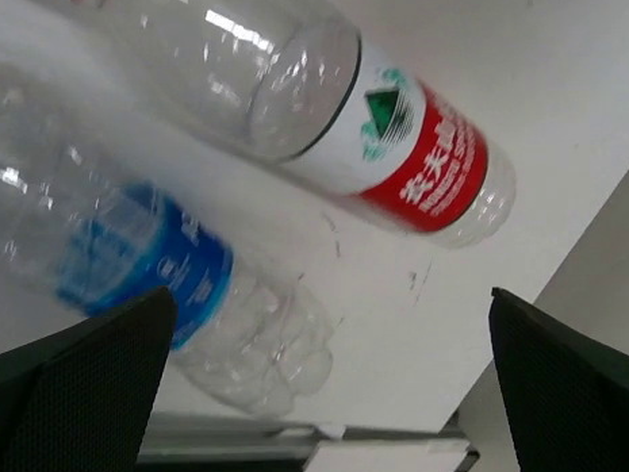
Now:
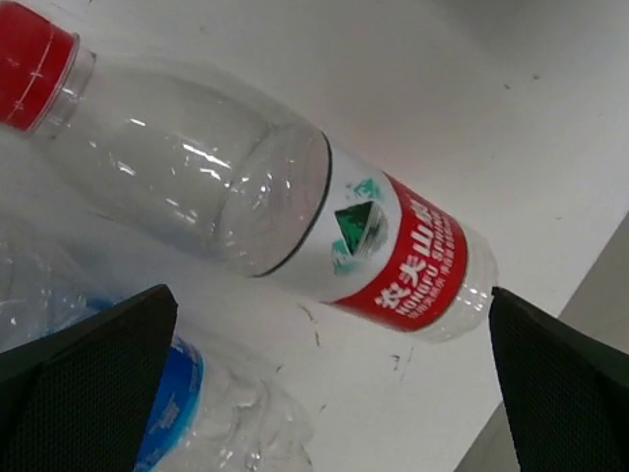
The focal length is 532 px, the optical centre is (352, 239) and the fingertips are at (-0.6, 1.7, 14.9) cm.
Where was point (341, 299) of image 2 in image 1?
[368, 190]
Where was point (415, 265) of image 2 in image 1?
[439, 158]
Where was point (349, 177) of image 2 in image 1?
[378, 64]
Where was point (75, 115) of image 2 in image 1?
out of view
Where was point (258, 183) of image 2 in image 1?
[292, 64]
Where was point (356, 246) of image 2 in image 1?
[384, 131]
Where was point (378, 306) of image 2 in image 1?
[401, 200]
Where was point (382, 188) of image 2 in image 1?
[407, 79]
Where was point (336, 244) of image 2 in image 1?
[365, 126]
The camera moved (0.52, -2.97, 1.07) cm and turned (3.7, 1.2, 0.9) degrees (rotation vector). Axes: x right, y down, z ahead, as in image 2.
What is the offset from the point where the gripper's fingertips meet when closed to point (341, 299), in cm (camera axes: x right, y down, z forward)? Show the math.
Match in image 1: (368, 190)
Lens distortion: small
Without the rotation = (368, 190) rotated by (-3.7, -1.2, -0.9) degrees = (356, 224)
Parallax in y = 224 - 299 = -75 px
Pixels from centre = 224 - 239 = -15 px
Depth = (focal length · move down - pixels from centre · move ahead) / parallax = (532 · (-2.97) - (-15) · 1.07) / (-75) = (-1580.04 - (-16.05)) / (-75) = -1563.99 / (-75) = 20.9 cm
Right of the camera = (x - centre x) · depth / focal length = (341 - 352) · 20.9 / 532 = -0.4 cm
Down from the camera = (y - centre y) · depth / focal length = (299 - 239) · 20.9 / 532 = 2.4 cm
Offset = (right, down, depth) - fingertips = (-0.4, 2.4, 20.9) - (-0.6, 1.7, 14.9) = (0.2, 0.7, 6.0) cm
Is that point where the fingertips would close? no
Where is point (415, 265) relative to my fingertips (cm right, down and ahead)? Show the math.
Match in image 1: (439, 158)
Lens distortion: small
Without the rotation = (439, 158) rotated by (-3.7, -1.2, -0.9) degrees = (426, 192)
Parallax in y = 192 - 265 = -73 px
Pixels from centre = 192 - 239 = -47 px
Depth = (focal length · move down - pixels from centre · move ahead) / parallax = (532 · (-2.97) - (-47) · 1.07) / (-73) = (-1580.04 - (-50.29)) / (-73) = -1529.75 / (-73) = 21.0 cm
Right of the camera = (x - centre x) · depth / focal length = (415 - 352) · 21.0 / 532 = 2.5 cm
Down from the camera = (y - centre y) · depth / focal length = (265 - 239) · 21.0 / 532 = 1.0 cm
Offset = (right, down, depth) - fingertips = (2.5, 1.0, 21.0) - (-0.6, 1.7, 14.9) = (3.1, -0.7, 6.1) cm
Is that point where the fingertips would close? no
